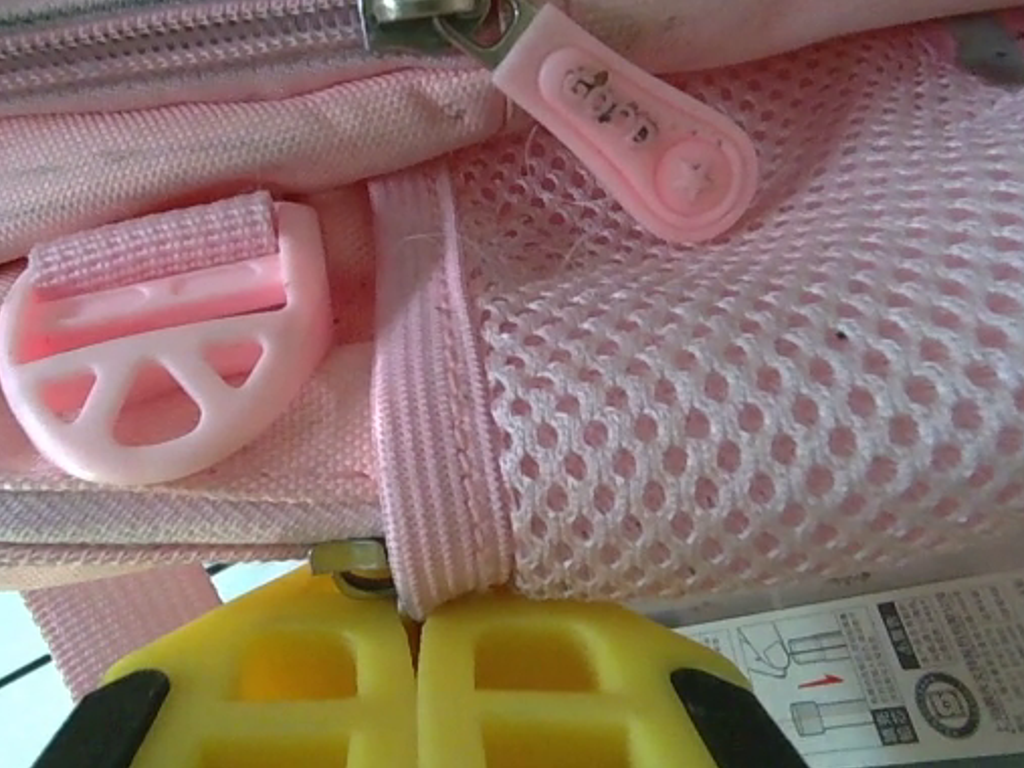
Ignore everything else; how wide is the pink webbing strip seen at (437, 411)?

0.4 inches

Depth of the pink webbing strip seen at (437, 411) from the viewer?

2.9 inches

